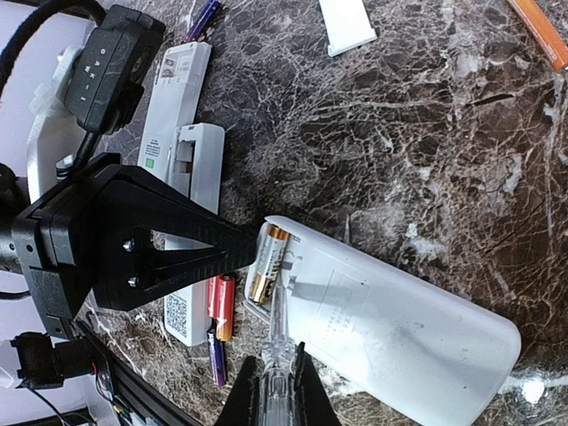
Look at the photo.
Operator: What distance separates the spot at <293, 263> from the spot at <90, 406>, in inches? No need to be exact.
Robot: Approx. 28in.
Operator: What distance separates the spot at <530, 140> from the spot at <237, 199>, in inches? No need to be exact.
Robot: Approx. 6in.
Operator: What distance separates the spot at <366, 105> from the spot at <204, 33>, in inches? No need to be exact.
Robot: Approx. 6in.
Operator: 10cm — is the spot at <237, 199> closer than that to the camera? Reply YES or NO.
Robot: NO.
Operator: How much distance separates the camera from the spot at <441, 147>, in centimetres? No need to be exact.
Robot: Approx. 11cm.
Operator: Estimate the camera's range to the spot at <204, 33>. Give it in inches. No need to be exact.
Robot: Approx. 8in.
